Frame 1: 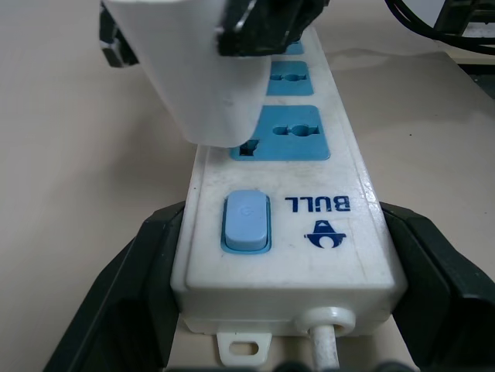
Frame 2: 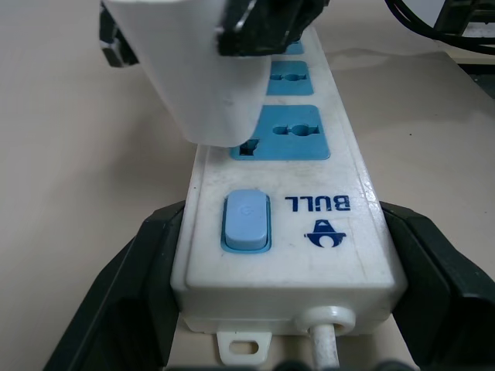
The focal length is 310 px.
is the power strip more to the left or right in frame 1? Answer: Right.
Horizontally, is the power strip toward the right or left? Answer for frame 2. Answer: Right.
